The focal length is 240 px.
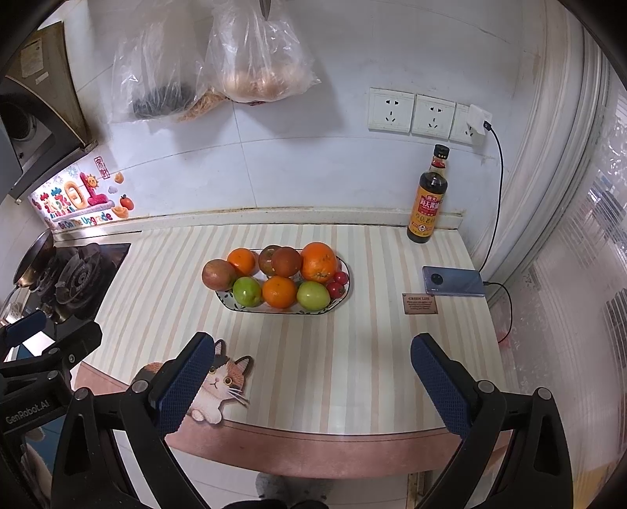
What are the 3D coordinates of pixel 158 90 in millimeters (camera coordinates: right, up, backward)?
(-252, 289, -257)

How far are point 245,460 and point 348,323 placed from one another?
12.30 inches

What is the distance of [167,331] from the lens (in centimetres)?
44.3

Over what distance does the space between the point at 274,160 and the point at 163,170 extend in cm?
30.0

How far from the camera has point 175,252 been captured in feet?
1.92

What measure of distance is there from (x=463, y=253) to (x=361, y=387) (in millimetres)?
417

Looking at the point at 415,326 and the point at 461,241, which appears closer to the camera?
the point at 415,326

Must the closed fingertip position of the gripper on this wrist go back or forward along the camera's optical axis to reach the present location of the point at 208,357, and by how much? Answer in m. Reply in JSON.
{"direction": "back", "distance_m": 0.030}

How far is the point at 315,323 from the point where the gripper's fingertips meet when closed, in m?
0.33

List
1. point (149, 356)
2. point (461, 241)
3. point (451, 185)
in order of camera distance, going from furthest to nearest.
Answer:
point (461, 241) → point (451, 185) → point (149, 356)

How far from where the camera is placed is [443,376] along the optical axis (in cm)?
7.6

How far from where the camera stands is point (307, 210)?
59.0 centimetres

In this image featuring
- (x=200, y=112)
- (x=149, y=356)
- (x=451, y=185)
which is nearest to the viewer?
(x=200, y=112)

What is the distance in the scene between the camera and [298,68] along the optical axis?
26.5cm

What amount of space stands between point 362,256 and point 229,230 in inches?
13.96

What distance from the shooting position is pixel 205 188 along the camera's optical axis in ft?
1.82

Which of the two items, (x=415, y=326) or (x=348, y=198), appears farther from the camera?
(x=348, y=198)

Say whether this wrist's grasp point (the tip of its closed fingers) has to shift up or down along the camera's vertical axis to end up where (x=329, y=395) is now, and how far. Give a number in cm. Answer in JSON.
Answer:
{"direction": "down", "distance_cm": 17.7}

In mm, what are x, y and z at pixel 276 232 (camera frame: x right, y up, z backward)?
(-90, 86, -606)

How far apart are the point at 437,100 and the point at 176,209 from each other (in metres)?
0.70

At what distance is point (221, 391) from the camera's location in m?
0.37

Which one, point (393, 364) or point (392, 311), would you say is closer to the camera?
point (393, 364)

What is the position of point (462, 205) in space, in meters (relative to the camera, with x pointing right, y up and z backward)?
(0.397, 0.160, -0.535)

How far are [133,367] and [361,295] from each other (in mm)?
518

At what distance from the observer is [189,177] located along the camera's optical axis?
0.53 metres

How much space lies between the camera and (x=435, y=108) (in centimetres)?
35.1

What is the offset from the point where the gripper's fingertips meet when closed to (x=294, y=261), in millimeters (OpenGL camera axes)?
(-32, 45, -300)
